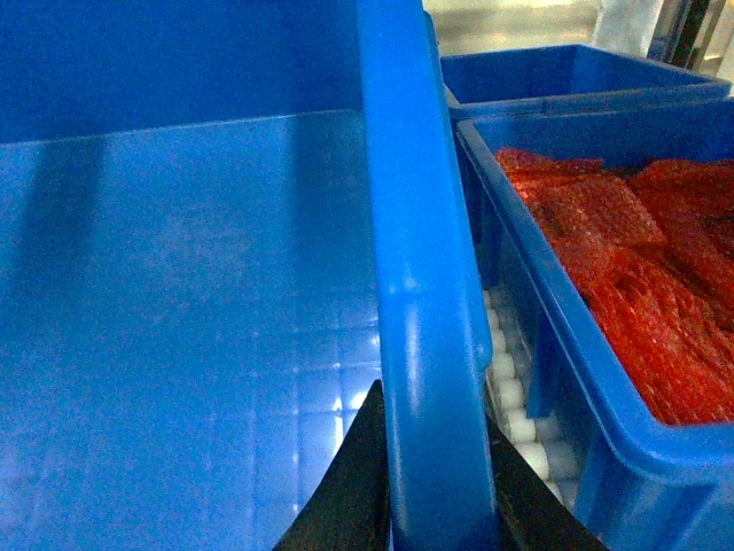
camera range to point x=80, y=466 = 22.7 centimetres
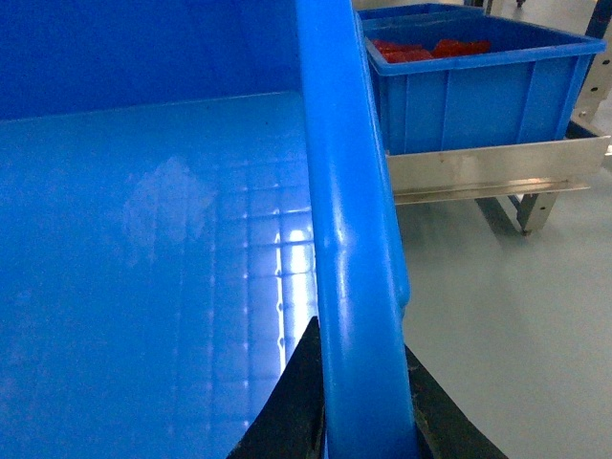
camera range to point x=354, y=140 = 9.1 centimetres
